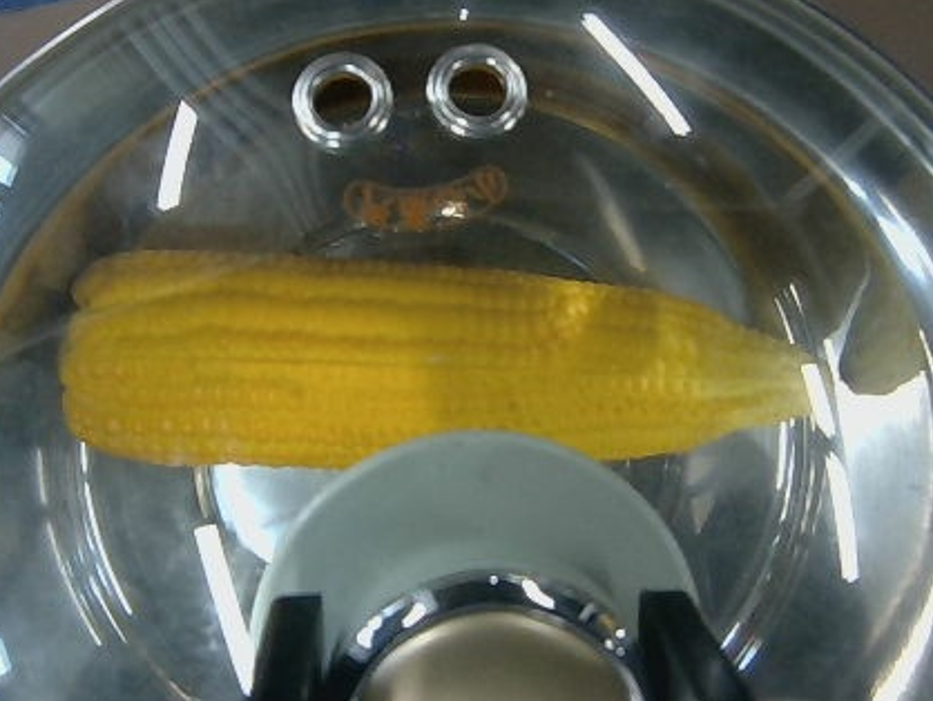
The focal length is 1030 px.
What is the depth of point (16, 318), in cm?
21.2
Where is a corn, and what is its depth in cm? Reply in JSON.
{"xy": [206, 358], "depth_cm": 22.7}
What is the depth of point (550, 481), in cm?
15.4
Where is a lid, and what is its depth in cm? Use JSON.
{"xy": [409, 27], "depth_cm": 19.5}
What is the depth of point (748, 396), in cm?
24.0
